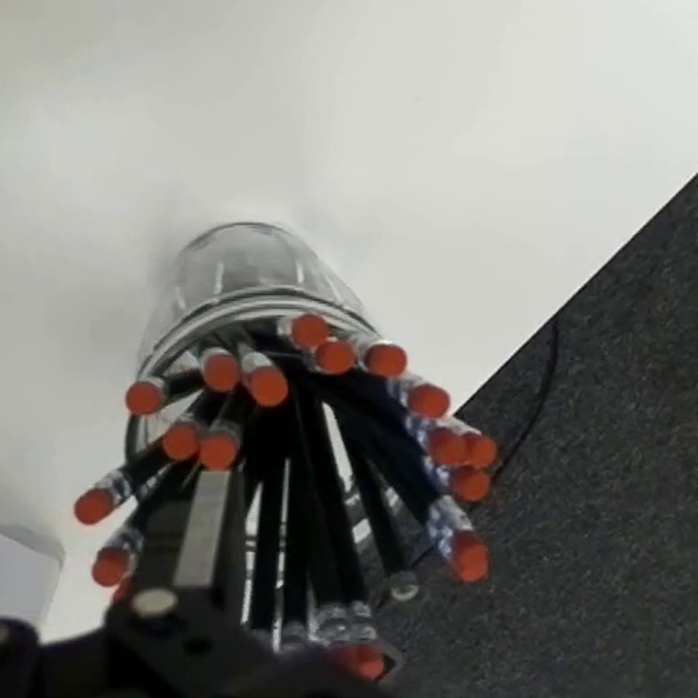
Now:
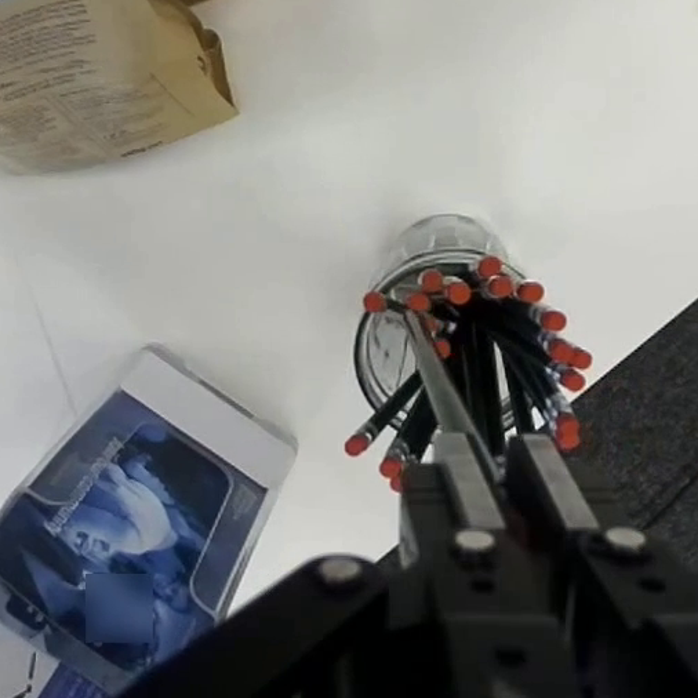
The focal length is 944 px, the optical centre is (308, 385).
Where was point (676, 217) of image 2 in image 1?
[522, 220]
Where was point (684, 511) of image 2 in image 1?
[500, 493]
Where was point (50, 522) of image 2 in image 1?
out of view
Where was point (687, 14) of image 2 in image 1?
out of view
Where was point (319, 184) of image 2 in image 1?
[52, 203]
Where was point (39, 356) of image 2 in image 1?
out of view
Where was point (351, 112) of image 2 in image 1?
[86, 101]
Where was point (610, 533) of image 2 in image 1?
on the gripper
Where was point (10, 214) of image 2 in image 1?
out of view
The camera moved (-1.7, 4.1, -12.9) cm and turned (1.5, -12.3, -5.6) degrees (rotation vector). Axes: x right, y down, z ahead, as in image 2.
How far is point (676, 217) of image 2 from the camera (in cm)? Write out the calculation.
Same point in image 1: (522, 220)
Lens distortion: small
Without the rotation = (522, 220) rotated by (-1.5, 12.3, 5.6) degrees = (764, 267)
Shift in x = 764 - 676 = 88 px
Pixels from centre = 764 - 308 = 456 px
Depth = (focal length * move right - pixels from centre * move ahead) / shift = (944 * (-1.7) - 456 * (-12.9)) / 88 = (-1604.8 - (-5882.4)) / 88 = 4277.6 / 88 = 48.6 cm
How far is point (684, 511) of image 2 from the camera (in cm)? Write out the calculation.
Same point in image 1: (500, 493)
Lens distortion: small
Without the rotation = (500, 493) rotated by (-1.5, 12.3, 5.6) degrees = (711, 557)
Shift in y = 557 - 511 = 46 px
Pixels from centre = 557 - 385 = 172 px
Depth = (focal length * move down - pixels from centre * move ahead) / shift = (944 * 4.1 - 172 * (-12.9)) / 46 = (3870.4 - (-2218.8)) / 46 = 6089.2 / 46 = 132.4 cm
